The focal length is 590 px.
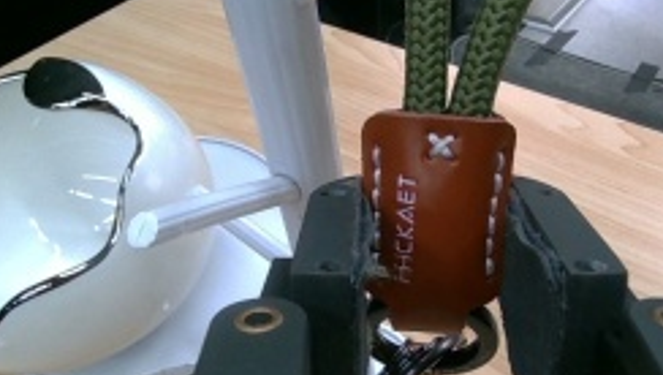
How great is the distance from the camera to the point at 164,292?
242mm

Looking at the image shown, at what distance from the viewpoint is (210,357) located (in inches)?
2.57

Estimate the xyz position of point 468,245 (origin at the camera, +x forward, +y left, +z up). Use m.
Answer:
(0.090, -0.022, -0.009)

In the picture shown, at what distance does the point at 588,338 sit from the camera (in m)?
0.074

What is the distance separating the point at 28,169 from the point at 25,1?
0.717 m

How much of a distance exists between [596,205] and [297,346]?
0.285 metres

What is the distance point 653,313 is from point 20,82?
279 mm

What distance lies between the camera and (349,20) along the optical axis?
143.0 centimetres

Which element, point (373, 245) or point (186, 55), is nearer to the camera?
point (373, 245)

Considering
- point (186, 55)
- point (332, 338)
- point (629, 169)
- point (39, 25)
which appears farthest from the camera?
point (39, 25)

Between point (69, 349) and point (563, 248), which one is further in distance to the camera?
point (69, 349)

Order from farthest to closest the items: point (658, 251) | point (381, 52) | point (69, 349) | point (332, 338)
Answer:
1. point (381, 52)
2. point (658, 251)
3. point (69, 349)
4. point (332, 338)

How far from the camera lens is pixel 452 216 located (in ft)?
0.295

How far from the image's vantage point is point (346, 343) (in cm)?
7.7

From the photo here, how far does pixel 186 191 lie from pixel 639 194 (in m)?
0.237

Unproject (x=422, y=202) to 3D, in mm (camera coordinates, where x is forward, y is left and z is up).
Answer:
(91, -14, -2)

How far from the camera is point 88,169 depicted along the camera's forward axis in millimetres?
298

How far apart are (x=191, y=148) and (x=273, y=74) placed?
13.0 centimetres

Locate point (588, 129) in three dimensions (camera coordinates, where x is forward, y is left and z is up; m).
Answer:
(0.353, -0.159, 0.036)

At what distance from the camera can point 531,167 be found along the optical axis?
33.6cm

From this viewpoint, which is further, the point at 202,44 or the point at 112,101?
the point at 202,44

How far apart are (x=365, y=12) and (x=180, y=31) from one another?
1007mm

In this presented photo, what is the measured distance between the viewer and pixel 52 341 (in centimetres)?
22.0
